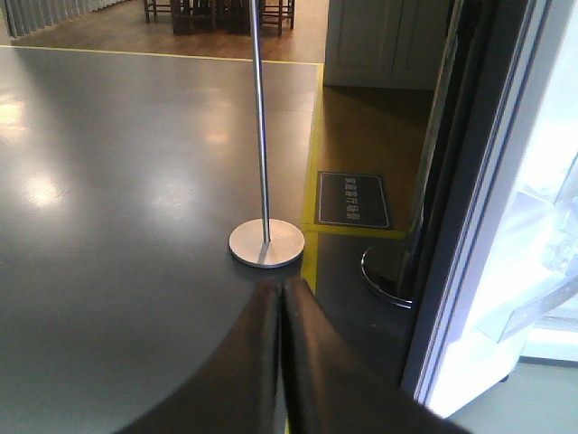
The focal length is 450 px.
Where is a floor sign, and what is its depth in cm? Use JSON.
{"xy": [352, 201], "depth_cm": 189.5}
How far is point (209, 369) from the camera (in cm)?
7.8
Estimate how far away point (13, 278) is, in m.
1.461
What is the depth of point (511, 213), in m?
0.640
